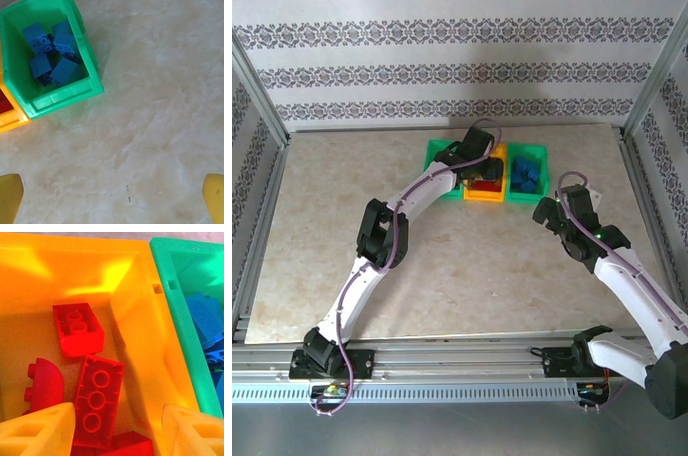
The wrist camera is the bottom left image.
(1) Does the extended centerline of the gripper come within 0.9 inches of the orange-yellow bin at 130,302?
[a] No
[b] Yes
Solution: [a]
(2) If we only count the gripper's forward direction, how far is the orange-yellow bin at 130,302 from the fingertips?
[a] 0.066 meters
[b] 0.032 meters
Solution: [a]
